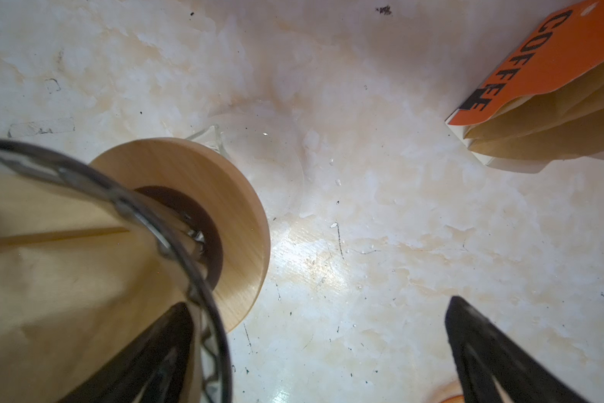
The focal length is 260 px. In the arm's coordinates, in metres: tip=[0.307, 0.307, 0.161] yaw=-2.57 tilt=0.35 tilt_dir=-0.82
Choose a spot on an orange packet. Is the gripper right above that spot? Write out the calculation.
Orange packet: pixel (582, 54)
Where the gripper would land: (325, 202)
Offset right in the picture ≈ 0.143 m
Offset up in the picture ≈ 0.101 m
Picture right, in the arm's axes = (cos(yaw), sin(yaw)) = (cos(-2.57), sin(-2.57)) = (-0.841, -0.541)
Picture up, in the arm's axes = (-sin(yaw), cos(yaw)) = (0.541, -0.841)
Move = offset right × picture right + offset up × picture up = 0.143 × (-0.841, -0.541) + 0.101 × (0.541, -0.841) = (-0.066, -0.162) m
Goal = tip + move = (0.307, 0.307) + (-0.066, -0.162) = (0.241, 0.145) m
Distance to move = √((-0.066)² + (-0.162)²) = 0.175 m
Lined up (within 0.02 m)? 0.175 ≥ 0.02, so no
